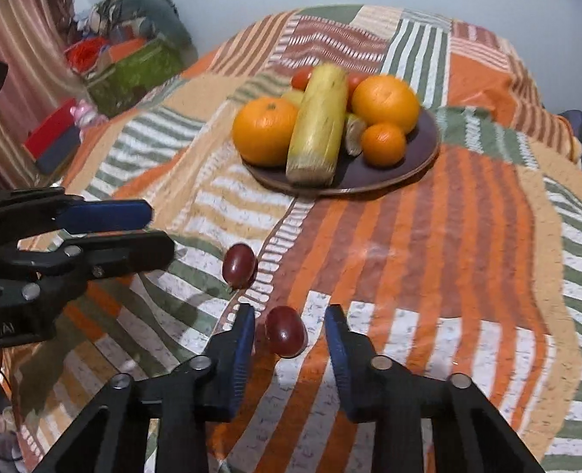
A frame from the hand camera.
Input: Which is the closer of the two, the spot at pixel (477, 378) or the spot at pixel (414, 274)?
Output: spot at pixel (477, 378)
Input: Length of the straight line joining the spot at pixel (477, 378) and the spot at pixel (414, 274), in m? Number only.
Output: 0.070
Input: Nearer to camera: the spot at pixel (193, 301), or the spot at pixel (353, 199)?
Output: spot at pixel (193, 301)
